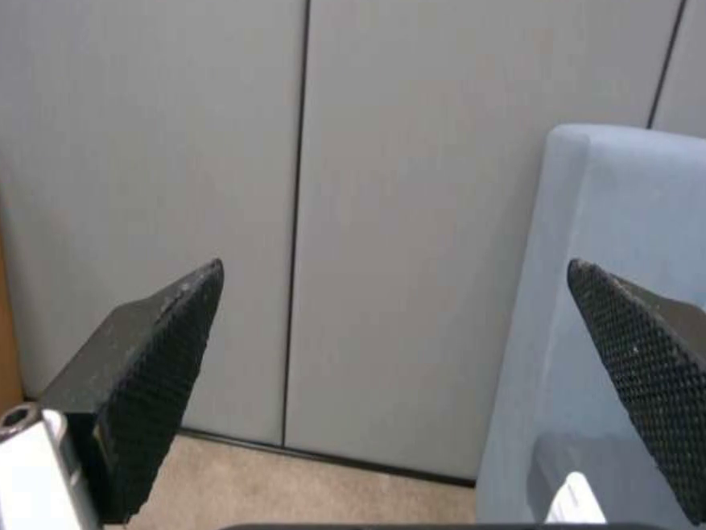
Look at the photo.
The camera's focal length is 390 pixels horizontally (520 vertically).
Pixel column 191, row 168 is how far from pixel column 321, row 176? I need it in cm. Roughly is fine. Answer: 23 centimetres
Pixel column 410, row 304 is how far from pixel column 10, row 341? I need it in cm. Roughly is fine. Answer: 80 centimetres
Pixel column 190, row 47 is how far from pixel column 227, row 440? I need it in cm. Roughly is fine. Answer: 58 centimetres
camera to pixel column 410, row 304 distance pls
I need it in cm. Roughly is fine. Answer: 71 centimetres
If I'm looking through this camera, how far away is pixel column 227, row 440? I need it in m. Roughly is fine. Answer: 0.84 metres
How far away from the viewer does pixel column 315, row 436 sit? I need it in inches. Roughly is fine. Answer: 32 inches
